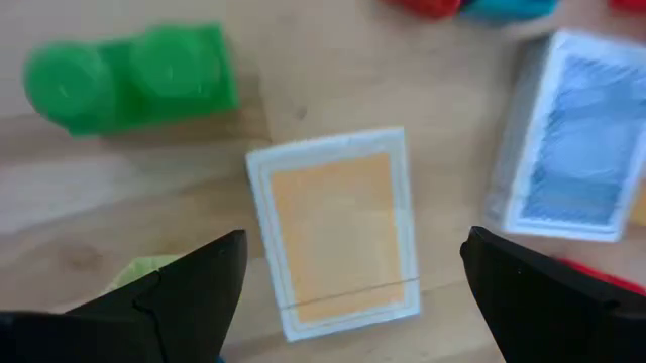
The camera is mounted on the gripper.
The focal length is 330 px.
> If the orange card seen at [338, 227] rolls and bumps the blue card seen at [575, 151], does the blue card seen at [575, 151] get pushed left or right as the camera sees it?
right
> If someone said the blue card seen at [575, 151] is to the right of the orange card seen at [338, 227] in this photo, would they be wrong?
no
